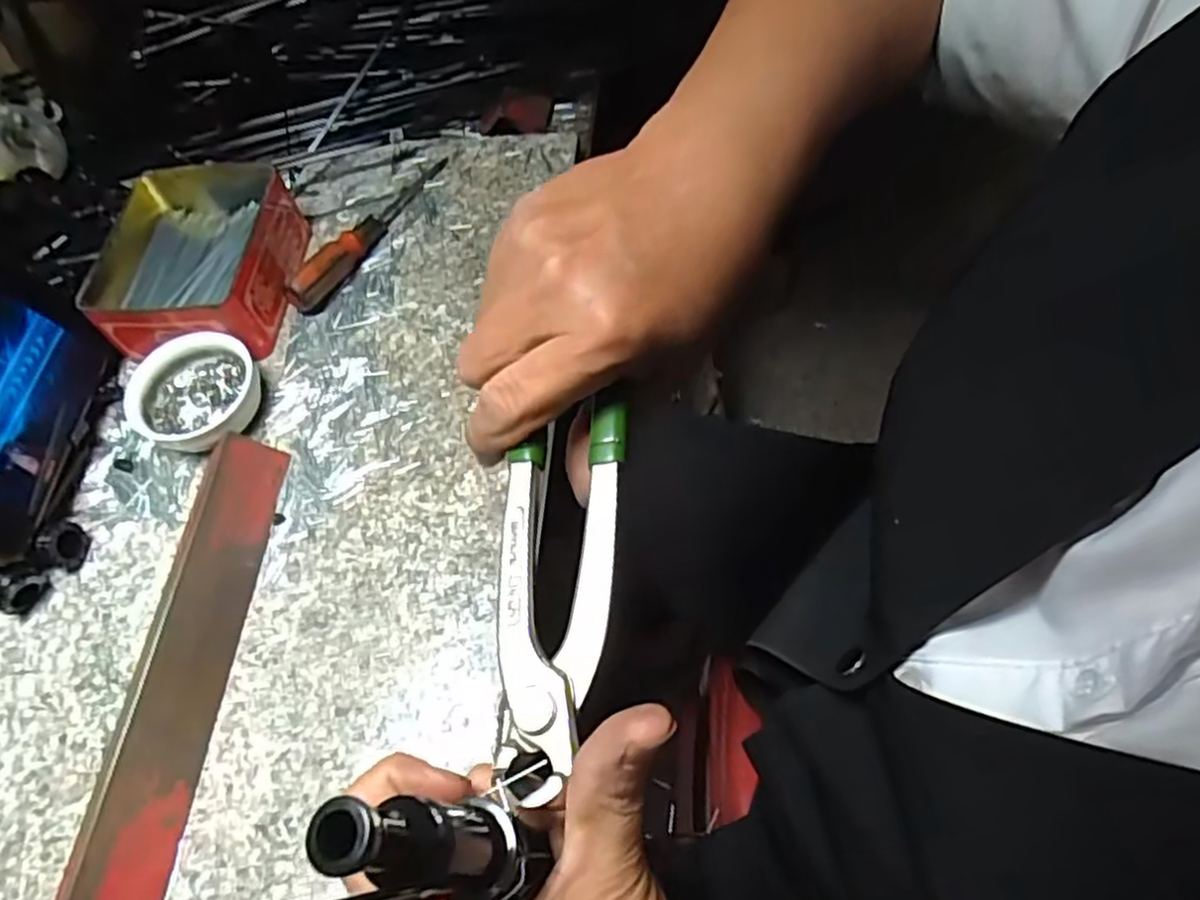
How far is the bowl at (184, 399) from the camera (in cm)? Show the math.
Opposite edges: (123, 395), (262, 395)
Actual span across the view: about 7.9 cm
Span in pixels = 262 - 123 = 139 px
Focal length: about 740 px
Depth = focal length * actual span / span in pixels = 740 * 7.9 / 139 = 42.1 cm
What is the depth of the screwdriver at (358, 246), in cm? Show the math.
Opposite edges: (443, 157), (302, 314)
Actual span across the view: about 13.6 cm
Span in pixels = sqrt((443 - 302)^2 + (314 - 157)^2) = 211 px
Depth = focal length * actual span / span in pixels = 740 * 13.6 / 211 = 47.7 cm
